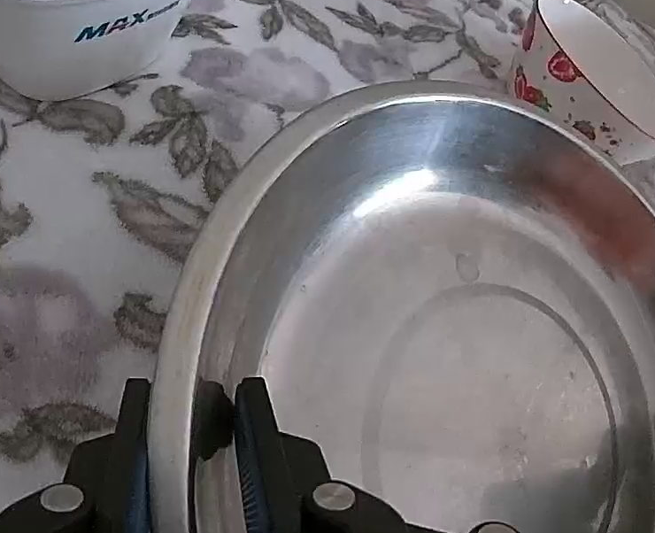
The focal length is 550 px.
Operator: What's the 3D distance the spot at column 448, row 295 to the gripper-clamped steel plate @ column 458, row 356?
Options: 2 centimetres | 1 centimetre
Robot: 2 centimetres
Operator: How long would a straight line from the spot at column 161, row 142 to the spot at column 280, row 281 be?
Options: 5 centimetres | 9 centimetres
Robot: 9 centimetres
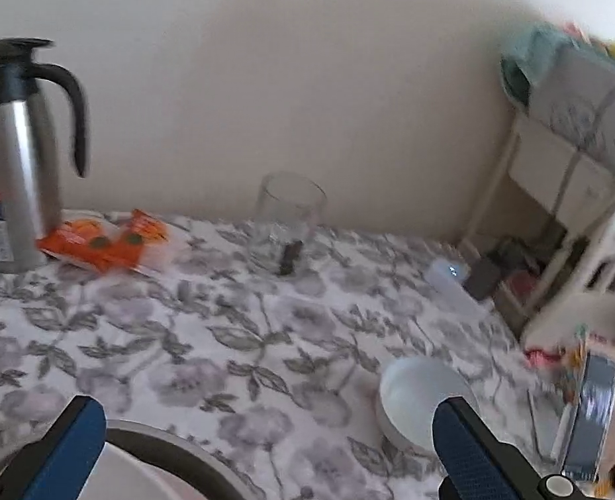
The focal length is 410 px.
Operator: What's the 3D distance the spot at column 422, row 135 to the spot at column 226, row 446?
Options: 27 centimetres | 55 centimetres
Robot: 55 centimetres
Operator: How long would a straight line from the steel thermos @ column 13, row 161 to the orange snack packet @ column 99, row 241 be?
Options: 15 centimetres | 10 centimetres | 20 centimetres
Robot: 15 centimetres
